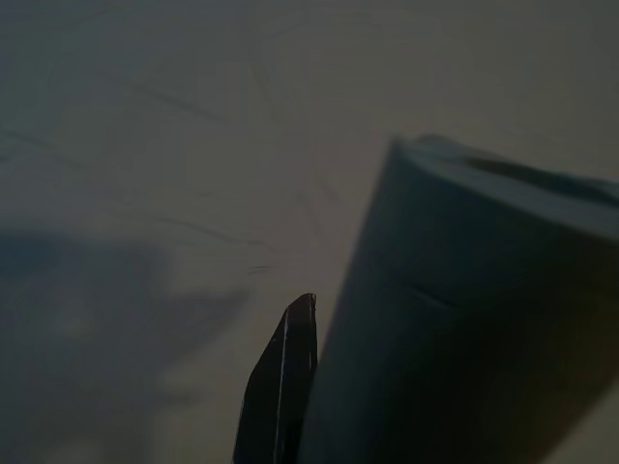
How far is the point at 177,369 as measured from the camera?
0.637ft

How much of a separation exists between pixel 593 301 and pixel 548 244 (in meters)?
0.018

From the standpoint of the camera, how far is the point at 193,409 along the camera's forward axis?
0.207 metres

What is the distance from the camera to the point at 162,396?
202mm

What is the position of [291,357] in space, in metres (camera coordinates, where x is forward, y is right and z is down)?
(0.081, -0.004, 0.027)

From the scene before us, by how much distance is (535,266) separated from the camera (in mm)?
107

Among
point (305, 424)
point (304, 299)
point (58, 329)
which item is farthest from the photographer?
point (58, 329)

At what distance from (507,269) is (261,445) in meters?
0.079

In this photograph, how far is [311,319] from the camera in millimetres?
93

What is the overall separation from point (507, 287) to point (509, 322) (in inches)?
0.44

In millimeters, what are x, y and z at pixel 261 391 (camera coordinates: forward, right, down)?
(76, -9, 32)

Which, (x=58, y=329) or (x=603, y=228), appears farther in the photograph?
(x=58, y=329)

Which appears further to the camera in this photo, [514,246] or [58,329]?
[58,329]

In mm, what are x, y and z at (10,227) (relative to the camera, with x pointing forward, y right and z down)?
(157, -120, 0)

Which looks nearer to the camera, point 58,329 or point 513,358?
point 513,358

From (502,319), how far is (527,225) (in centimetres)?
3.3

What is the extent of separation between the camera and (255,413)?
7.2cm

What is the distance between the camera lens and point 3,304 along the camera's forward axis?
0.569 ft

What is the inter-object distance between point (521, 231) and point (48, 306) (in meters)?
0.192

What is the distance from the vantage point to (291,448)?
0.067m

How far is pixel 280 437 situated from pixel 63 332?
6.27 inches

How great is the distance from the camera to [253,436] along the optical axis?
6.8 cm

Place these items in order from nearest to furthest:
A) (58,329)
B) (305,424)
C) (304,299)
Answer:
(305,424), (304,299), (58,329)
